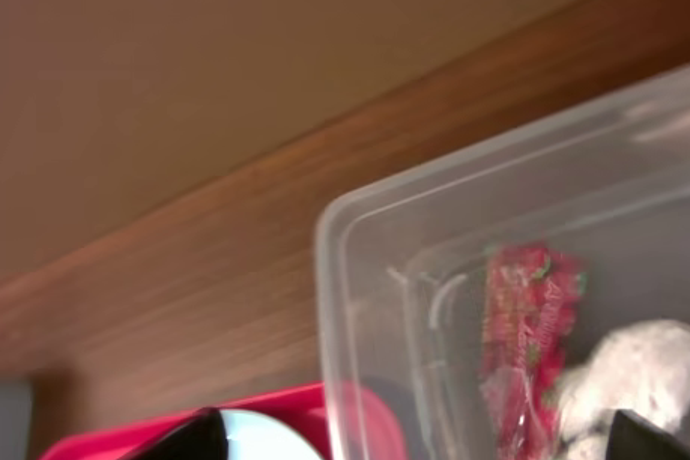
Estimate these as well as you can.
- to reach the red tray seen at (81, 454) the gripper should move how much each direction in its frame
- 246 mm to the left / 211 mm down / 187 mm forward
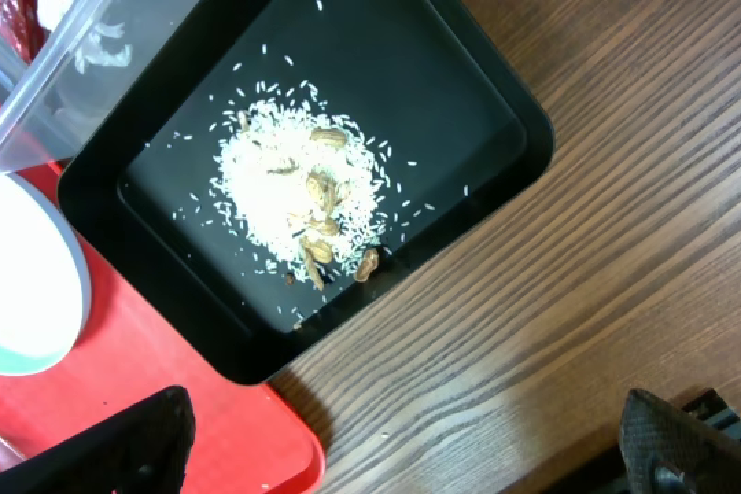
- to reach the red tray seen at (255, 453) the gripper should move how much each direction in its frame
- 131 mm to the left / 251 mm down / 200 mm forward
